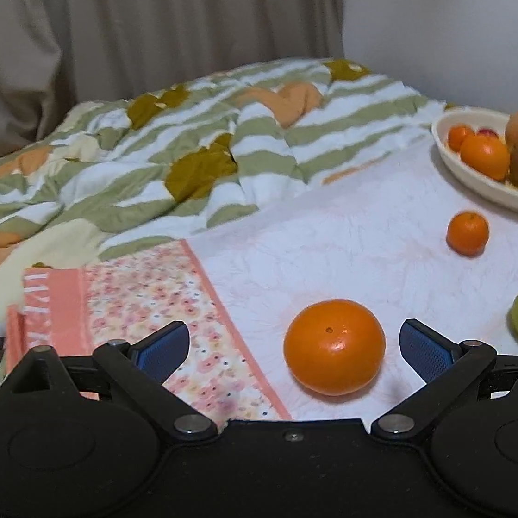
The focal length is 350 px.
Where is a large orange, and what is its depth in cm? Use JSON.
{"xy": [334, 347], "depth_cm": 18.0}
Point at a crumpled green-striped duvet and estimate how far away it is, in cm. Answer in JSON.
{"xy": [132, 155], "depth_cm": 76.6}
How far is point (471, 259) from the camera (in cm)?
27.0
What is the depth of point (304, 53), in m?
1.402
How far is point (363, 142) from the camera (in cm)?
74.2
